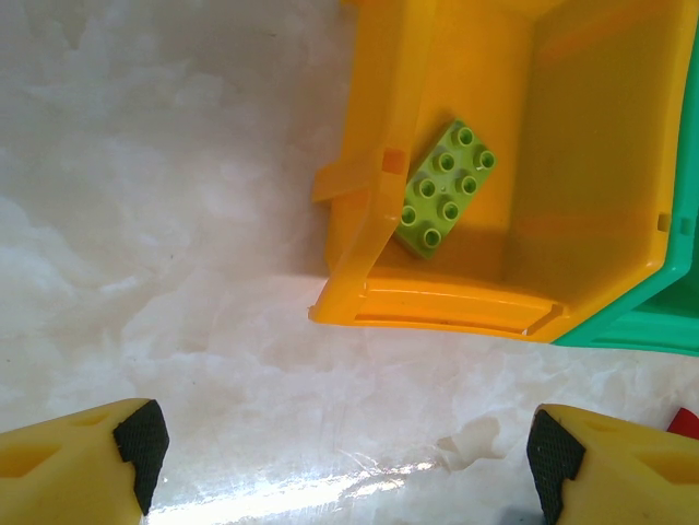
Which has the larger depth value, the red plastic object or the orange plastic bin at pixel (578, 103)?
the red plastic object
